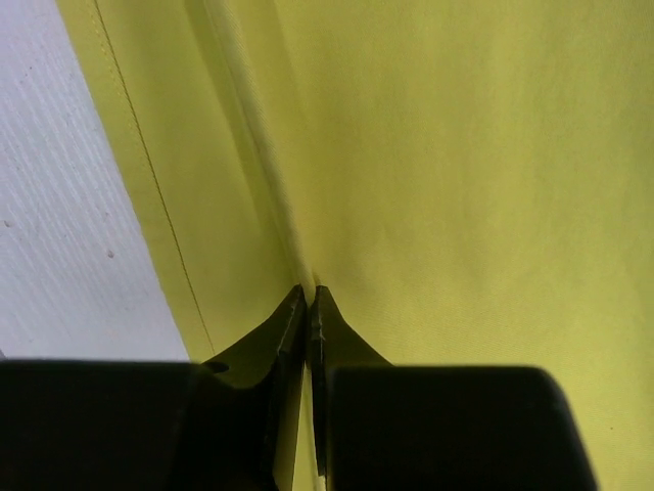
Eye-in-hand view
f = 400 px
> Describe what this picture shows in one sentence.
A black two-fingered gripper is positioned at a raised fold in a yellow cloth with a stitched hem, which lies on a pale surface.
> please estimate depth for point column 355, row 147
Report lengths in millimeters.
133
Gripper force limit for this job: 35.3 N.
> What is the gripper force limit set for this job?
35.3 N
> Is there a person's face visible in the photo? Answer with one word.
No
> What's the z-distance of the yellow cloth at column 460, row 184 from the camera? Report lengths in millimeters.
137
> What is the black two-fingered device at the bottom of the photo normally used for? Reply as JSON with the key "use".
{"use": "gripping and holding objects"}
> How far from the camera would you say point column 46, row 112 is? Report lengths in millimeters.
130
